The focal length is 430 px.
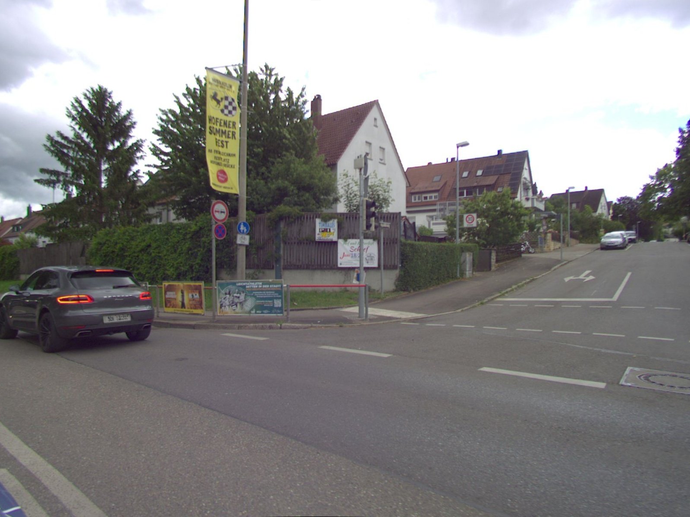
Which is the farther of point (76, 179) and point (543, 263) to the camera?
point (76, 179)

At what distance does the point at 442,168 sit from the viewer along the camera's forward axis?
57254 mm

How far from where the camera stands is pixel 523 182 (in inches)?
2035

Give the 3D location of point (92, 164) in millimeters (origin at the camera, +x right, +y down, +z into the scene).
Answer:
(-18394, -6661, 30164)

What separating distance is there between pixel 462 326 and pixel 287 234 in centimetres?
812

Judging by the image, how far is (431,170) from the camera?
58.2 metres

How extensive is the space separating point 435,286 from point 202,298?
9.50m

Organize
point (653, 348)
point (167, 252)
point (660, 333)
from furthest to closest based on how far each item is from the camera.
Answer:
point (167, 252)
point (660, 333)
point (653, 348)

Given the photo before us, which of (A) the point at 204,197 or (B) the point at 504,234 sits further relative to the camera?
(B) the point at 504,234

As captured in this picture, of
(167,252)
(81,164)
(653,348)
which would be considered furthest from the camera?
(81,164)

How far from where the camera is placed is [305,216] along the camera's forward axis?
15918 millimetres

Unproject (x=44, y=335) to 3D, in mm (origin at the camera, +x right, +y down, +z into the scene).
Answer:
(-5715, 1428, 7844)

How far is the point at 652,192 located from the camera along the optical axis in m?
83.0

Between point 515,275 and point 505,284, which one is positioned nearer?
point 505,284

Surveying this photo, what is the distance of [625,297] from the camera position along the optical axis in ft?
41.4

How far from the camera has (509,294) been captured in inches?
611

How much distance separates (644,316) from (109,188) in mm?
32166

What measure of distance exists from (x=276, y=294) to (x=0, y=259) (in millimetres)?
38379

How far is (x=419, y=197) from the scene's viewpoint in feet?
187

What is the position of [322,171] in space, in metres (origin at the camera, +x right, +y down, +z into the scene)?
(-1.07, -3.94, 20.00)

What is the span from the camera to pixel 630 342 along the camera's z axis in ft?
24.4

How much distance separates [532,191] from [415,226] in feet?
115

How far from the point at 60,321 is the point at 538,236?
38.3 metres
